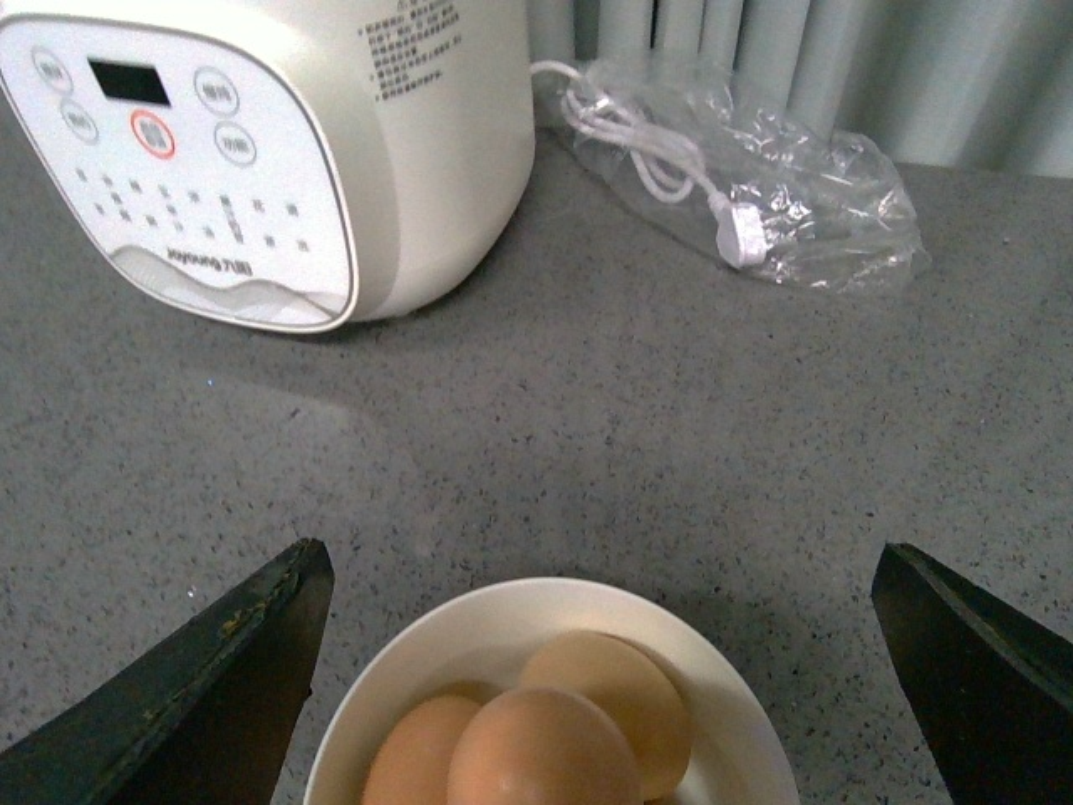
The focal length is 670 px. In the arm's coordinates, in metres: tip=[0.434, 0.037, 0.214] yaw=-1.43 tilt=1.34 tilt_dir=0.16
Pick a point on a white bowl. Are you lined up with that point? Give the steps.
White bowl: pixel (482, 636)
Spot straight below the gripper: (589, 711)
Error right in the picture ≈ -0.030 m
Error up in the picture ≈ 0.040 m
Picture right, in the arm's axes = (cos(yaw), sin(yaw)) = (cos(-1.43), sin(-1.43)) = (0.140, -0.990)
Picture up, in the arm's axes = (-sin(yaw), cos(yaw)) = (0.990, 0.140)
Move = error right × picture right + error up × picture up = -0.030 × (0.140, -0.990) + 0.040 × (0.990, 0.140) = (0.035, 0.035) m
Target = tip + move = (0.434, 0.037) + (0.035, 0.035) = (0.469, 0.072) m
Length of the move = √(0.035² + 0.035²) = 0.049 m
Lined up (within 0.02 m)? 0.049 ≥ 0.02, so no
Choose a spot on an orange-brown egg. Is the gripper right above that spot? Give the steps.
Orange-brown egg: pixel (408, 775)
Spot straight below the gripper: (589, 711)
Error right in the picture ≈ -0.044 m
Error up in the picture ≈ 0.000 m
Picture right, in the arm's axes = (cos(yaw), sin(yaw)) = (cos(-1.43), sin(-1.43)) = (0.140, -0.990)
Picture up, in the arm's axes = (-sin(yaw), cos(yaw)) = (0.990, 0.140)
Move = error right × picture right + error up × picture up = -0.044 × (0.140, -0.990) + 0.000 × (0.990, 0.140) = (-0.006, 0.044) m
Target = tip + move = (0.434, 0.037) + (-0.006, 0.044) = (0.428, 0.081) m
Length of the move = √((-0.006)² + 0.044²) = 0.044 m
Lined up (within 0.02 m)? 0.044 ≥ 0.02, so no
